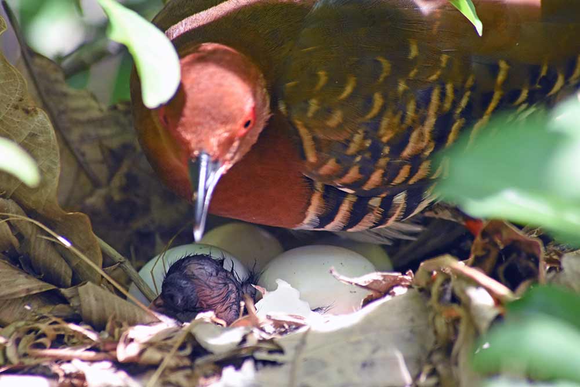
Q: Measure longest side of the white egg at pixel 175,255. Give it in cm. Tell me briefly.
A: About 3.0 cm.
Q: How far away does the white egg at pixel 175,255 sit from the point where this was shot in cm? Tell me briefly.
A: That's 28.6 cm.
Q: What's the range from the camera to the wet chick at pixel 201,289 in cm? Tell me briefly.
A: 26.9 cm.
